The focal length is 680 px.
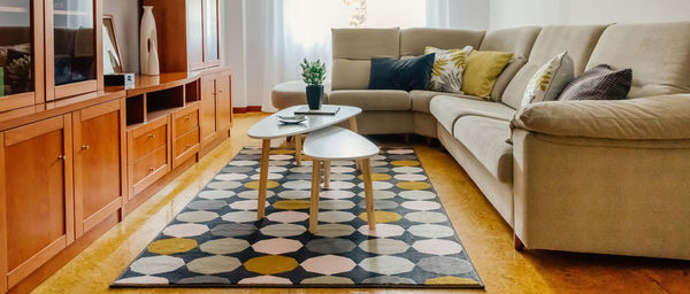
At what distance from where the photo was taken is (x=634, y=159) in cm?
226

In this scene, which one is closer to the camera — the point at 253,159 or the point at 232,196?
the point at 232,196

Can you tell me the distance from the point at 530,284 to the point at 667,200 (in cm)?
55

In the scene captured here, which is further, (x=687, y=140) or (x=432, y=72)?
(x=432, y=72)

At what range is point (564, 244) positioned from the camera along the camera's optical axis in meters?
2.35

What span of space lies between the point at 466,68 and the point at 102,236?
123 inches

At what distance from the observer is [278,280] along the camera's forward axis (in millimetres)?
2191

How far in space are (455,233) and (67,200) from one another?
57.8 inches

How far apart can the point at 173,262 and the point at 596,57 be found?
2212 millimetres

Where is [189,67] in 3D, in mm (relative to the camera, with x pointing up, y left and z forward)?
(546, 1064, 4648)

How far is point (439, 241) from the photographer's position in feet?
8.66

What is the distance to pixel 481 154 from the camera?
290 cm

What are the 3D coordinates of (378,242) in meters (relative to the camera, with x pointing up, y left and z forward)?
(-0.37, -0.13, 2.61)

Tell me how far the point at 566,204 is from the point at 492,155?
424mm

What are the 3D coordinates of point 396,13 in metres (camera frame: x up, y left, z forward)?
(1.37, -0.52, 6.97)

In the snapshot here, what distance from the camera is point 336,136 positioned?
10.3 feet

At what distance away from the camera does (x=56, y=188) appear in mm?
2230

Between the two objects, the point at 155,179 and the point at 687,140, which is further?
the point at 155,179

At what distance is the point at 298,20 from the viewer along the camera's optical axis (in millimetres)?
6914

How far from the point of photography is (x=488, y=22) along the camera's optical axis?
7.01 metres

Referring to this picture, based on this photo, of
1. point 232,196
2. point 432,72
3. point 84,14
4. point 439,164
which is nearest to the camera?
point 84,14

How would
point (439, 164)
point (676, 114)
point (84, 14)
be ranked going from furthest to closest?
point (439, 164) → point (84, 14) → point (676, 114)

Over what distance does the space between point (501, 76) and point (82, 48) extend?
2882 mm
